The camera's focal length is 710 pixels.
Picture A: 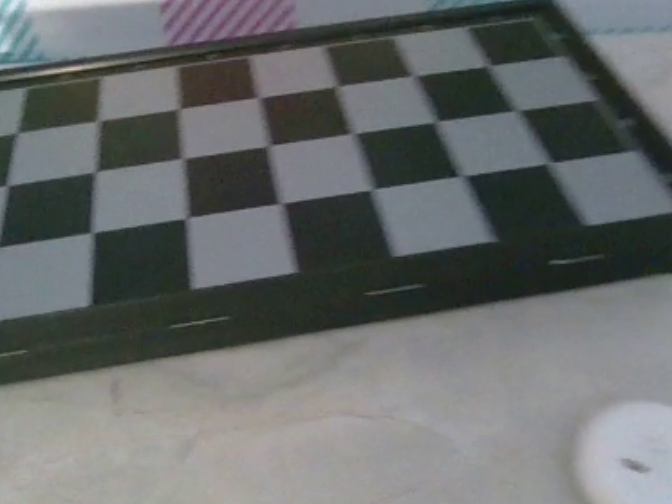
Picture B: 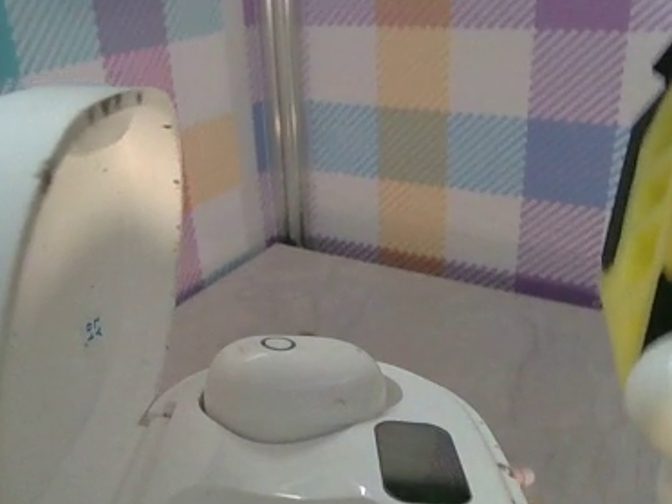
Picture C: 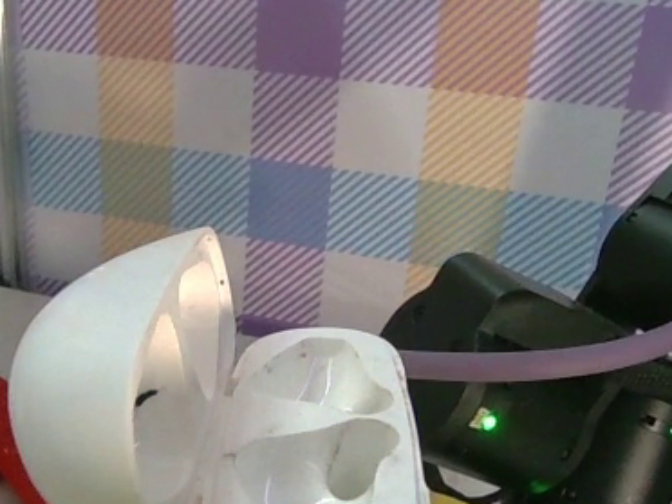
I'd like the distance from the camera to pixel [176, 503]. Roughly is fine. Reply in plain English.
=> The camera is 6 centimeters from pixel [176, 503].
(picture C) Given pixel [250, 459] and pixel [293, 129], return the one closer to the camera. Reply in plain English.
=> That's pixel [250, 459].
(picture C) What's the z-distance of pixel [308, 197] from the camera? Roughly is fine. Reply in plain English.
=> About 74 centimeters.
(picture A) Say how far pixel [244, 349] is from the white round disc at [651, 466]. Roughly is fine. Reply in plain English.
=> approx 16 centimeters
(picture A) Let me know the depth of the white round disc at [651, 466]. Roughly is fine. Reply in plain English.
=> The white round disc at [651, 466] sits about 24 centimeters away.
